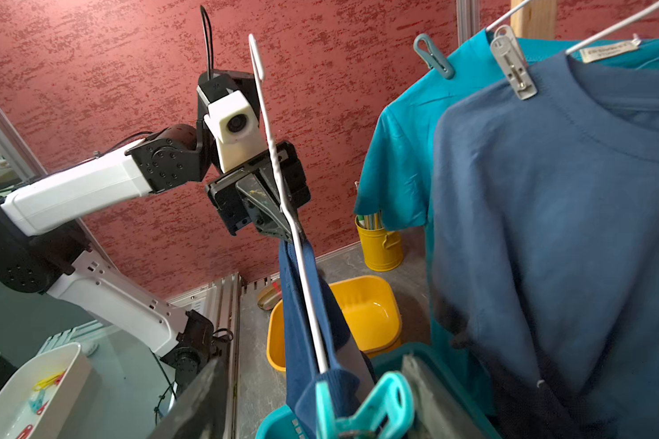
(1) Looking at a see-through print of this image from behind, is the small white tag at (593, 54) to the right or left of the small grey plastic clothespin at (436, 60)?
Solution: Left.
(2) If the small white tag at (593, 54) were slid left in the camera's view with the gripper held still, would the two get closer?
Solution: Yes.
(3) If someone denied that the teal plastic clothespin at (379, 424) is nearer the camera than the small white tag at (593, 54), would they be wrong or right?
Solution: Wrong.
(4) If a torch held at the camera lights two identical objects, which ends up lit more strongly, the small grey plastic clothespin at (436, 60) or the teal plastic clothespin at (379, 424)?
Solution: The teal plastic clothespin.
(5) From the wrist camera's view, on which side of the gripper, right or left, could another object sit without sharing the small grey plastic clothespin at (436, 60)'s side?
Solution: Left.
